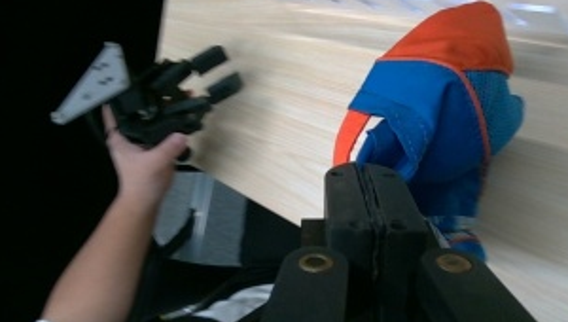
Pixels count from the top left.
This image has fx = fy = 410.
- Say the depth of the point at [408, 311]. Measure in centimeters. Roughly is fine. Format: JSON
- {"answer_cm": 8}
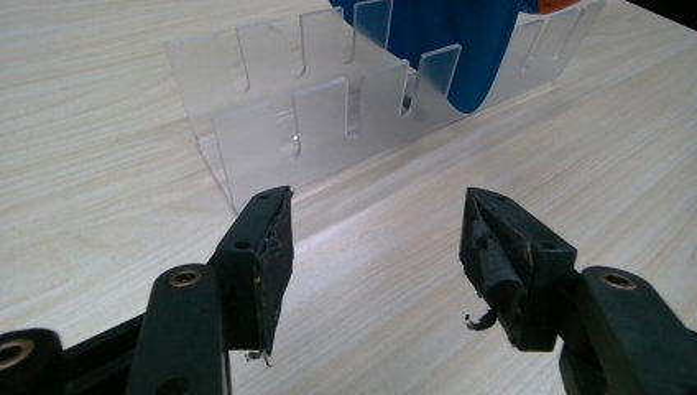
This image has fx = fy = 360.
- Say the depth of the point at [472, 356]. Measure in centimeters. Roughly is fine. Format: JSON
- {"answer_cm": 16}
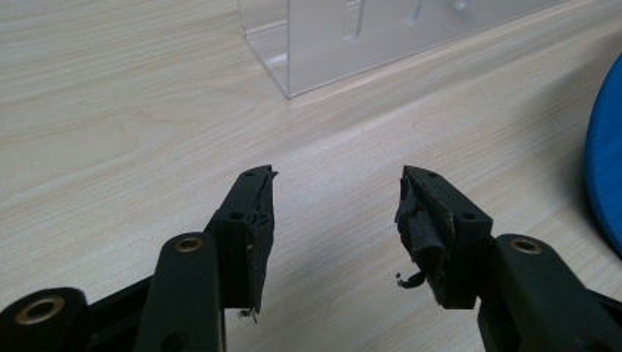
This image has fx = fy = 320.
- Say the depth of the point at [223, 100]. Measure in centimeters. Roughly is fine. Format: JSON
- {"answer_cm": 17}
